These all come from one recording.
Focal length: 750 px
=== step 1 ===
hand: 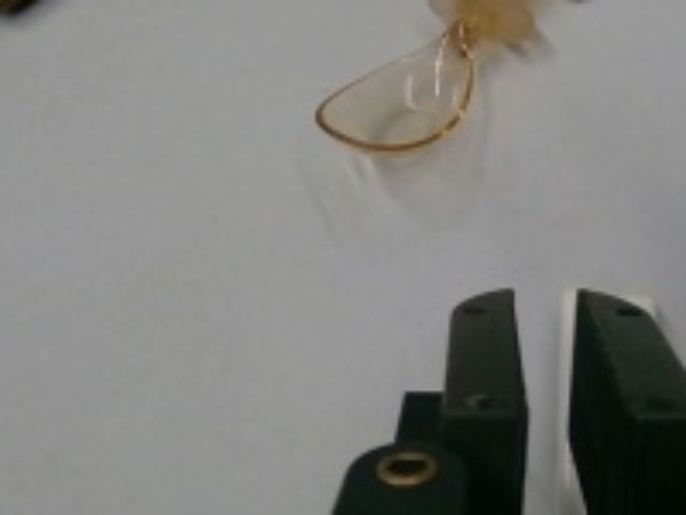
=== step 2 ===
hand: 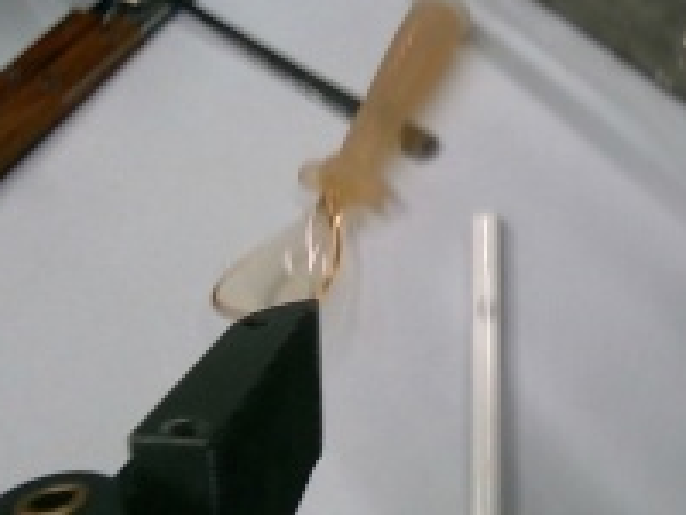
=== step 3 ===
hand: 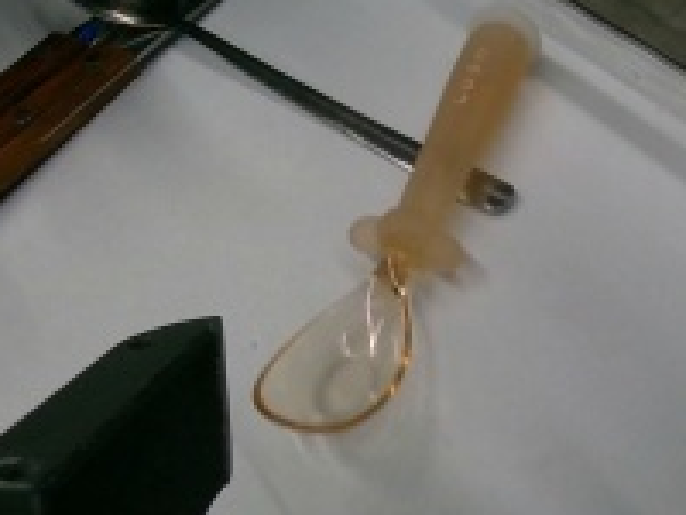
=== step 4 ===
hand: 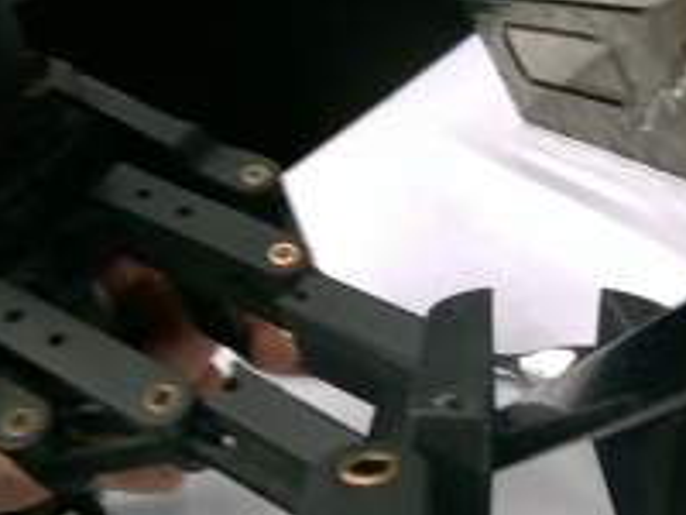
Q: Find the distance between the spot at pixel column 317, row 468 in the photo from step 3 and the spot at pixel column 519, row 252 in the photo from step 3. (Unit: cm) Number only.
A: 6.6
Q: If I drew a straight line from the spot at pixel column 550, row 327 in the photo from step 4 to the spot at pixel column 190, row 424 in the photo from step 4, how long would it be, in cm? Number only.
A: 16.9
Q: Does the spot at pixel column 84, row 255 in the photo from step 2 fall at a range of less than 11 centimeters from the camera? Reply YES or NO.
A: NO
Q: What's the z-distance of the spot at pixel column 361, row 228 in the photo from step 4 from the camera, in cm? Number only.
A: 40.9
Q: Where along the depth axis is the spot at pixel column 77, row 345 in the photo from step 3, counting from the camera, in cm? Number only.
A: 18.5
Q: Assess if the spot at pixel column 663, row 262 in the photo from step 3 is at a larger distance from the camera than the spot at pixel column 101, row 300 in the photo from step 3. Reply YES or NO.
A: NO
